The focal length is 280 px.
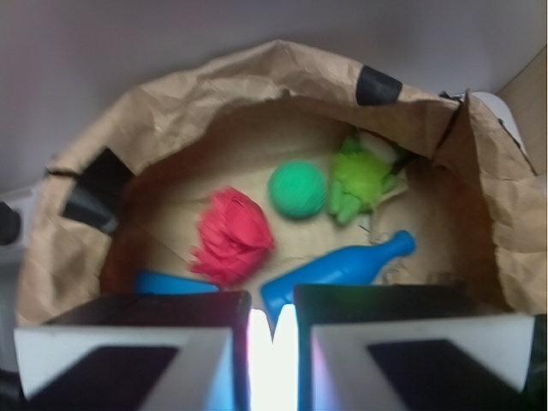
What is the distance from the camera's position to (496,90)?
0.207 m

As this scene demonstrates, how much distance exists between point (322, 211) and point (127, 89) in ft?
0.486

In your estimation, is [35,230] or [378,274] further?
[378,274]

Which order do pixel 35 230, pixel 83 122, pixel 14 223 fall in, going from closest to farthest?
pixel 35 230 → pixel 83 122 → pixel 14 223

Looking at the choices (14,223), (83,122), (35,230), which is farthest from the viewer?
(14,223)

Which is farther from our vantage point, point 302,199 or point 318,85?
point 302,199

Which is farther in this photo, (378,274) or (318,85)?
(378,274)

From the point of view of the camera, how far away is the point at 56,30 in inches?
4.37

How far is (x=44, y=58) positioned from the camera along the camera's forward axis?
0.407 feet

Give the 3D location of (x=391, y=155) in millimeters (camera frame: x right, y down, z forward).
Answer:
(84, -35, 178)

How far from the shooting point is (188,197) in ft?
0.699

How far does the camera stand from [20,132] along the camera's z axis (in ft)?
0.555

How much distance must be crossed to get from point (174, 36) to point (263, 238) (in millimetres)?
118

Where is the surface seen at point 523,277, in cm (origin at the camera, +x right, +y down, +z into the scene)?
(10.9, 2.8, 10.6)

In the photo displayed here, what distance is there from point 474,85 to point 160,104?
0.223m

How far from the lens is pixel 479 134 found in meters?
0.105

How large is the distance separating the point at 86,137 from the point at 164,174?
0.084m

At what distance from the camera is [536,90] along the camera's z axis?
0.176 metres

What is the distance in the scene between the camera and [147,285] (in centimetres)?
19.4

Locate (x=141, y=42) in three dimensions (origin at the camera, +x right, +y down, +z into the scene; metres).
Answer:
(-0.055, -0.078, 0.127)

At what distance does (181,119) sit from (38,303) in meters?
0.108

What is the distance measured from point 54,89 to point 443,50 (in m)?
0.224

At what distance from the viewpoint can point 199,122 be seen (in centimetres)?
14.7
